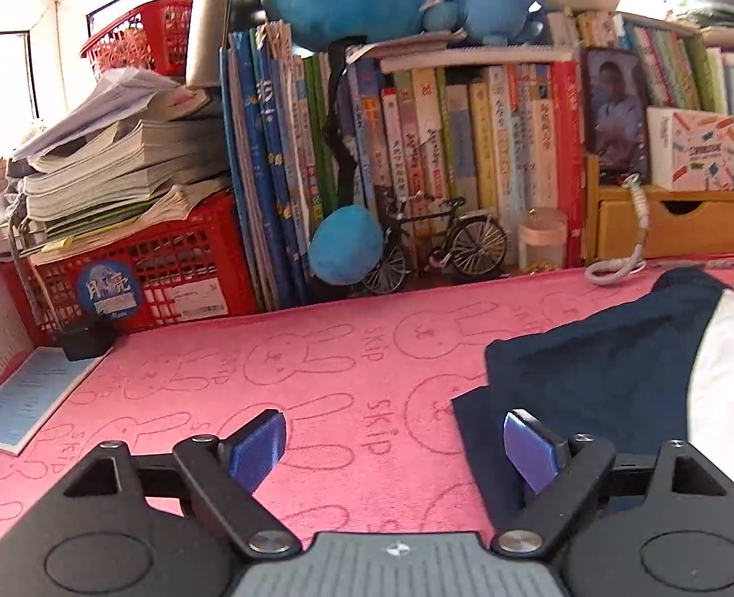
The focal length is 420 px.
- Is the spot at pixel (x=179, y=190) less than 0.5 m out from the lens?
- yes
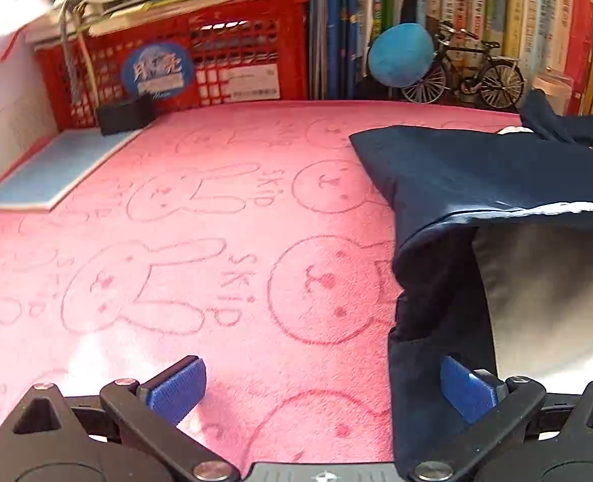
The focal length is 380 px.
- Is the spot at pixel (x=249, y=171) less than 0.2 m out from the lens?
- no
